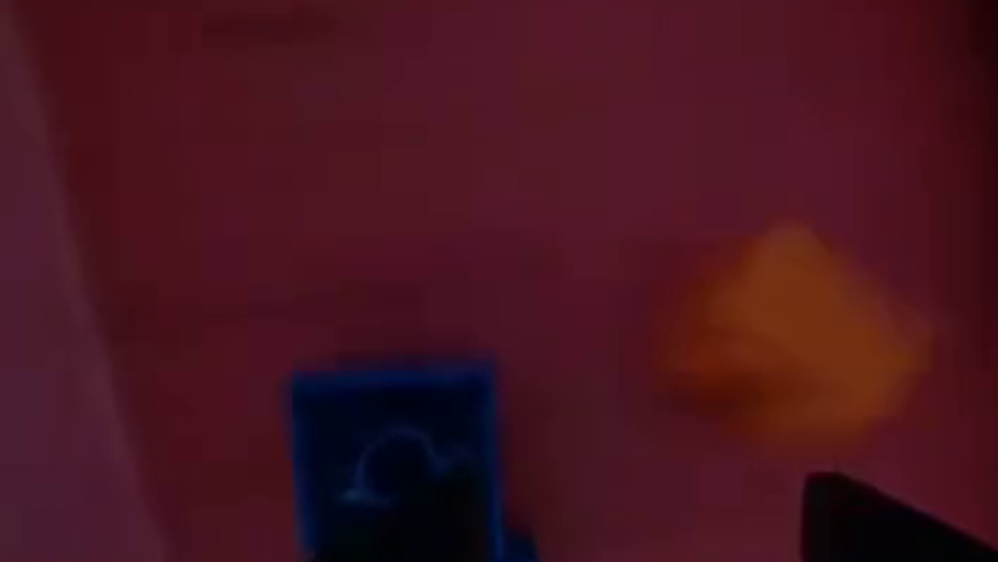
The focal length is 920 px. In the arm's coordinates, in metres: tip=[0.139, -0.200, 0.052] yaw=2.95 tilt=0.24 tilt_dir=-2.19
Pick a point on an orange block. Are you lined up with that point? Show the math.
Orange block: pixel (796, 355)
Spot straight below the gripper: (591, 388)
Offset right in the picture ≈ 0.041 m
Offset up in the picture ≈ 0.006 m
Picture right, in the arm's axes = (cos(yaw), sin(yaw)) = (cos(2.95), sin(2.95)) = (-0.982, 0.190)
Picture up, in the arm's axes = (-sin(yaw), cos(yaw)) = (-0.190, -0.982)
Move = offset right × picture right + offset up × picture up = 0.041 × (-0.982, 0.190) + 0.006 × (-0.190, -0.982) = (-0.041, 0.002) m
Goal = tip + move = (0.139, -0.200) + (-0.041, 0.002) = (0.098, -0.198) m
Distance to move = √((-0.041)² + 0.002²) = 0.041 m
Lined up (within 0.02 m)? 0.041 ≥ 0.02, so no
